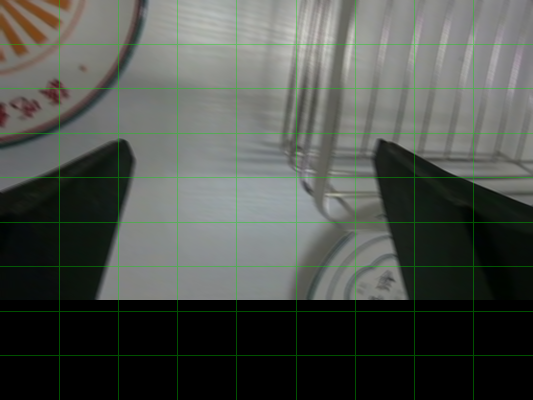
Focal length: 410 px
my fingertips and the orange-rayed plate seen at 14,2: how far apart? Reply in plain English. Close to 0.187 m.
